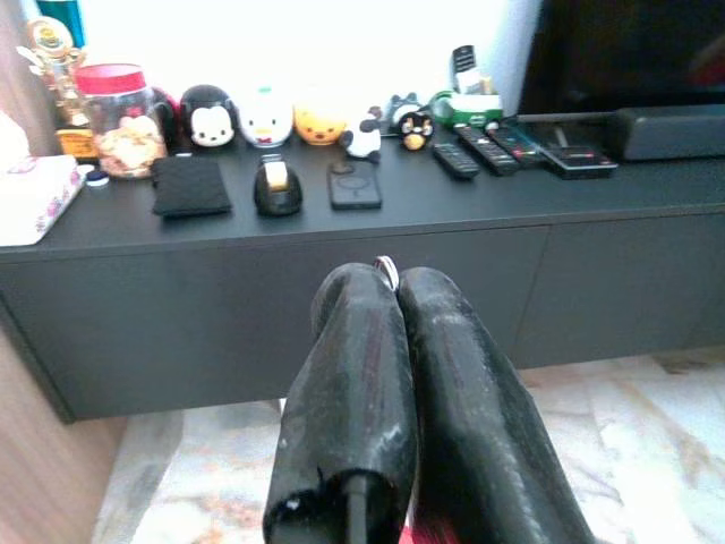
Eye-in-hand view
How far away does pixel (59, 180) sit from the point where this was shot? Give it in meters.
The depth is 0.628 m.
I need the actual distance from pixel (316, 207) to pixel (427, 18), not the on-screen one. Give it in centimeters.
Best guess: 46.3 cm.
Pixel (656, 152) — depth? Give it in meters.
Estimated at 0.811 m.
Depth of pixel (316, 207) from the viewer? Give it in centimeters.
The camera is 66.6 cm from pixel (316, 207).
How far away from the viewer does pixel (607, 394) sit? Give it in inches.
I'd estimate 42.3 in.
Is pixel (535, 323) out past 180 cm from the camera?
No
